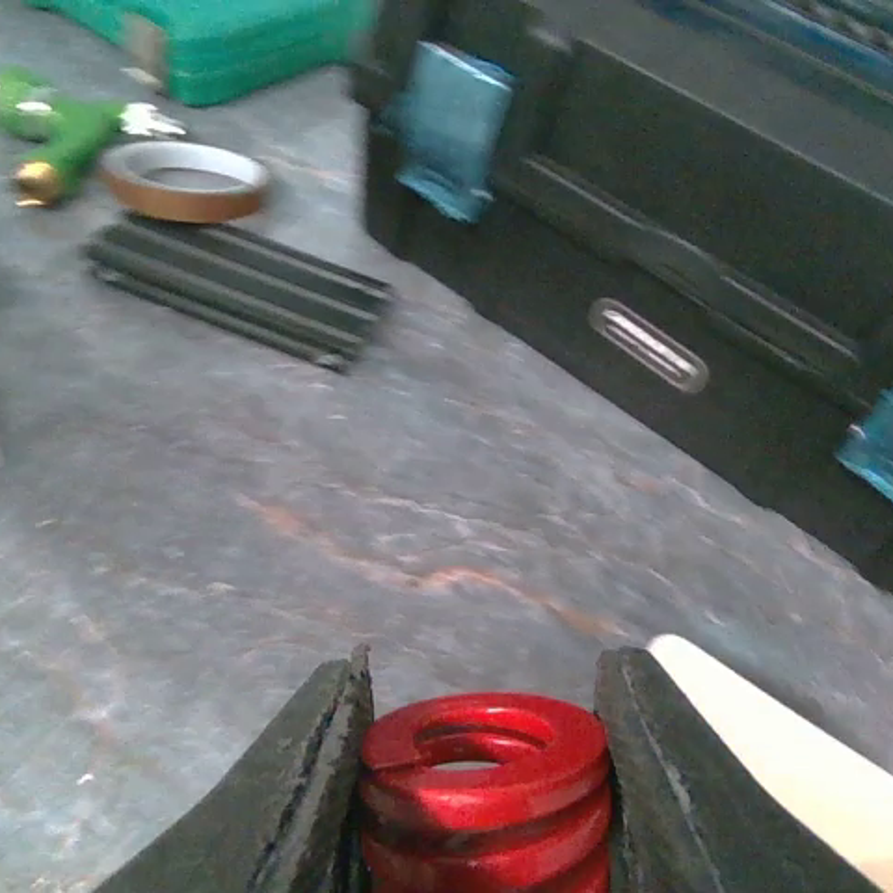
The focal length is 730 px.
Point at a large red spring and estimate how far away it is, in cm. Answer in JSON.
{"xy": [518, 823], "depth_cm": 7.3}
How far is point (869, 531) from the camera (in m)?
0.34
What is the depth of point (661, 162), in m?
0.29
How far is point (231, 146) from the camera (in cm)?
48.0
